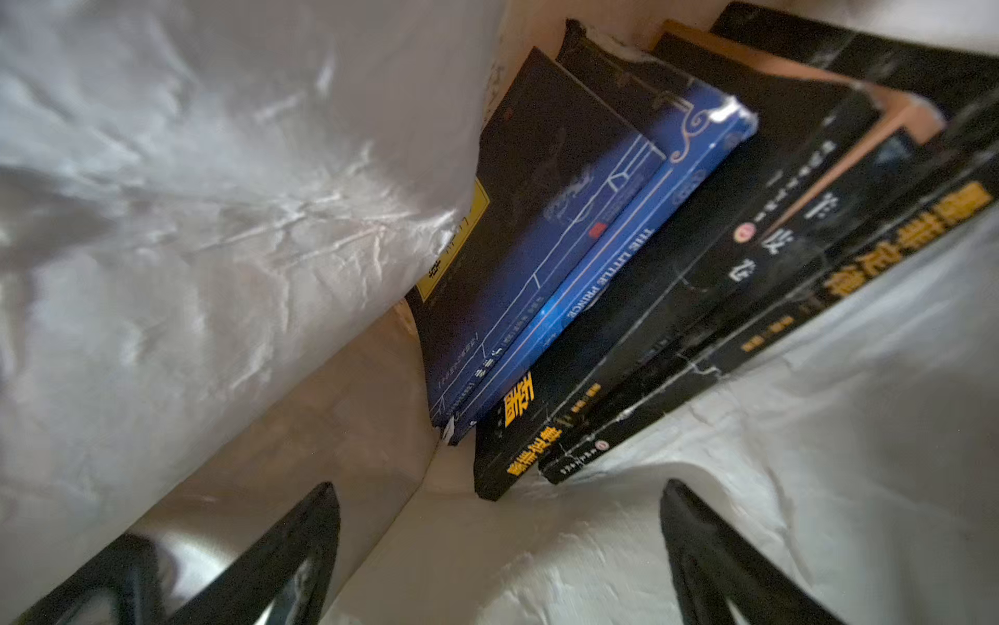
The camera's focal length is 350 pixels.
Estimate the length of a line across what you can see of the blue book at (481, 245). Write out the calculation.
Physical size: about 18.2 cm
Edge pixels: (416, 324), (602, 101)
Size in pixels = sqrt((602 - 416)^2 + (324 - 101)^2) = 290 px
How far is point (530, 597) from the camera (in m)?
0.12
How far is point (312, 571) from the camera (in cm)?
8.4
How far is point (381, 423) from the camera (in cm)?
21.8
